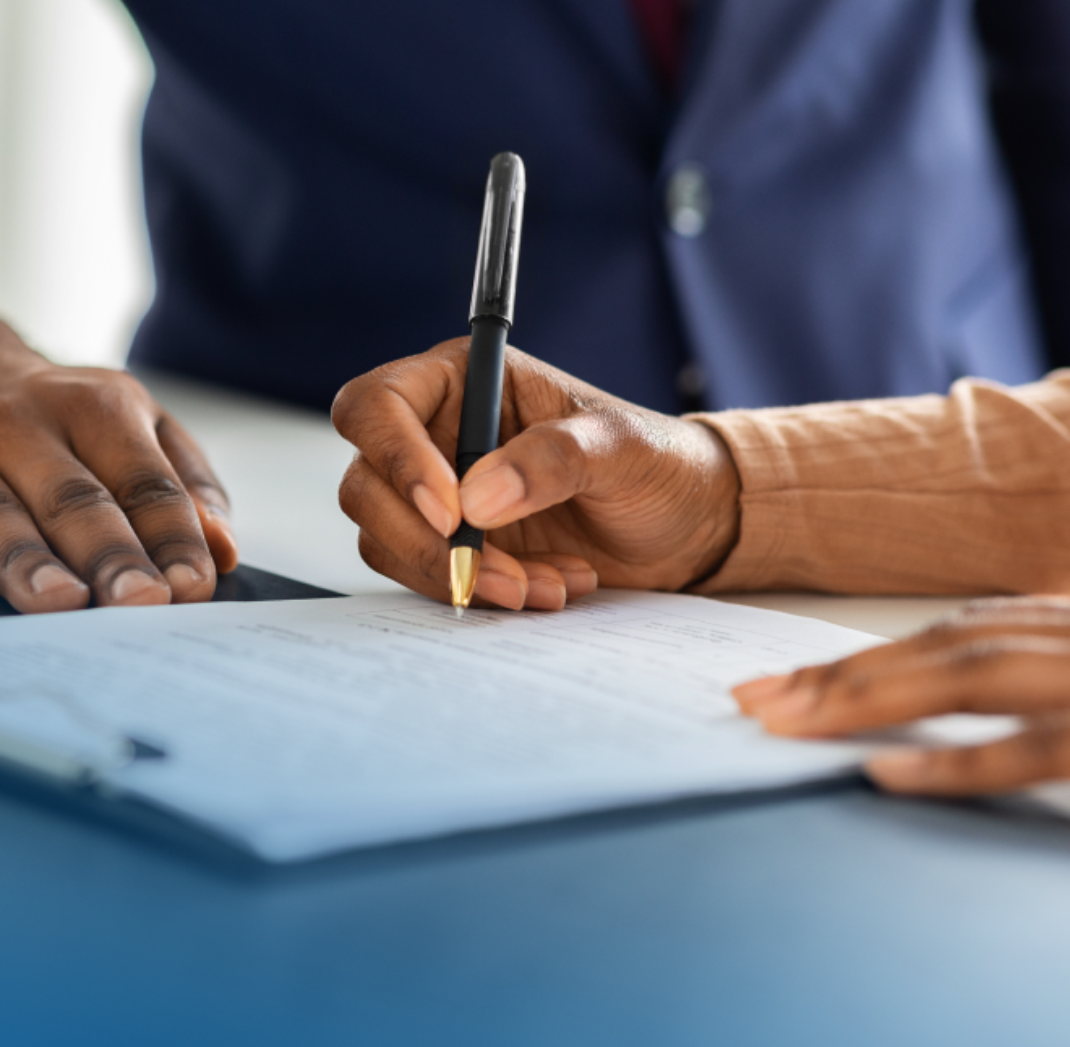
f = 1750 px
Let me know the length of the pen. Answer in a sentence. At its longest, the pen measures roughly 5.3 in.
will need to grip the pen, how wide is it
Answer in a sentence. The real width of the pen is roughly 0.4 in.
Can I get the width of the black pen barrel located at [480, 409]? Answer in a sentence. Edge to edge, the black pen barrel located at [480, 409] spans 0.4 in.
